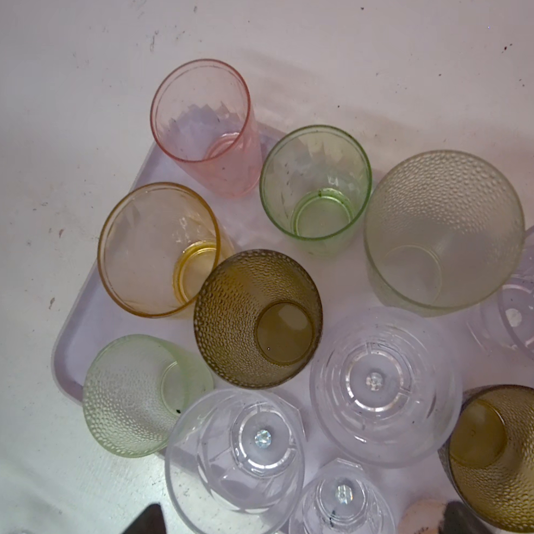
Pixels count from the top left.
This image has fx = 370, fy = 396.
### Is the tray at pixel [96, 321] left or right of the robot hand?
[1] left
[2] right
[1] left

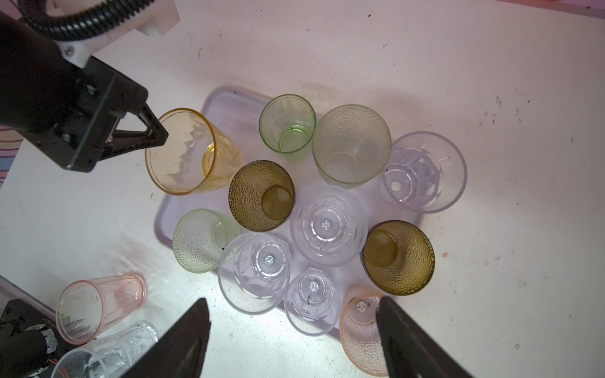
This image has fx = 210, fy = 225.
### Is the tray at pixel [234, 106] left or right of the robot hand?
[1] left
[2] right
[1] left

